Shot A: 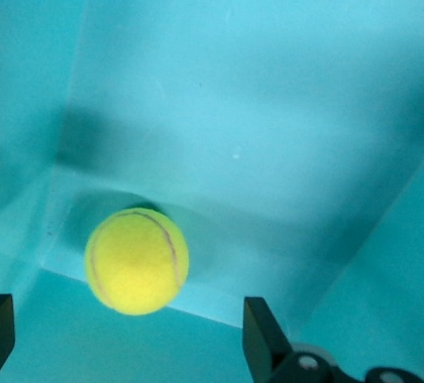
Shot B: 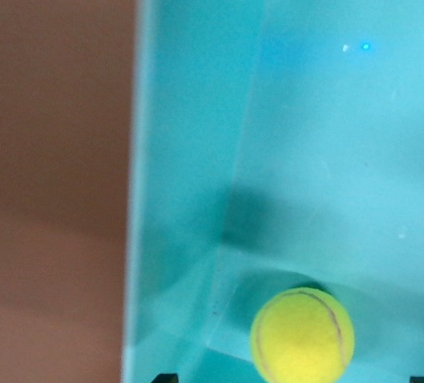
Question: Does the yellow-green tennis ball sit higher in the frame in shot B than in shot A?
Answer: No.

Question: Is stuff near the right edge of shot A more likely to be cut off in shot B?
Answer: Yes.

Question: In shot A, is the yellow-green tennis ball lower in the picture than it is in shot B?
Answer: No.

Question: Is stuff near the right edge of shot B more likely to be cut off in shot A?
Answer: No.

